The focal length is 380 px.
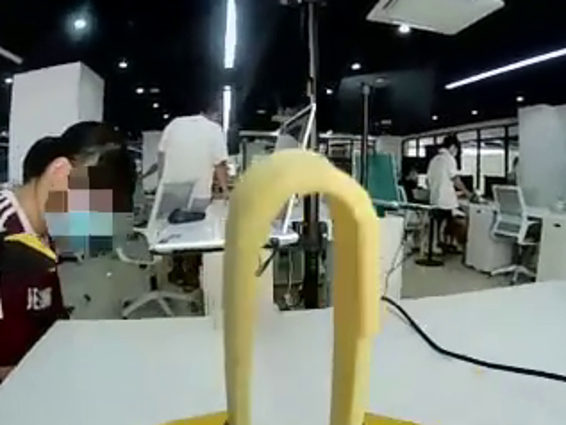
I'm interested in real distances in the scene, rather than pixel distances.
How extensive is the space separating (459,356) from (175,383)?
50.6 cm

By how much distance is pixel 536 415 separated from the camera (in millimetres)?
360

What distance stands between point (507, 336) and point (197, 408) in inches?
25.80

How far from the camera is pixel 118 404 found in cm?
45.0

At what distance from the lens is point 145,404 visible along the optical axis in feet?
1.507

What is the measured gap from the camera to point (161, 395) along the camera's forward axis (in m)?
0.494

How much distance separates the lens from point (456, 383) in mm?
502

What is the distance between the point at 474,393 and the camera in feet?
1.502

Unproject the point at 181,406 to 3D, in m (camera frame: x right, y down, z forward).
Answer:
(-0.146, 0.269, 0.464)

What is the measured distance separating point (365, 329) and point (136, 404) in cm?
52.1

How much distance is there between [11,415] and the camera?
14.41 inches

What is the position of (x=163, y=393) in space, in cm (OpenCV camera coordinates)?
(-18.4, 27.1, 50.2)

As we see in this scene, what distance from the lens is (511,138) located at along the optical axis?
4.868 meters

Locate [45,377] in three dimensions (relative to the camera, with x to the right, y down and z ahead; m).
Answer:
(-0.412, 0.272, 0.505)

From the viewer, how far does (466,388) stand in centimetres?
47.9
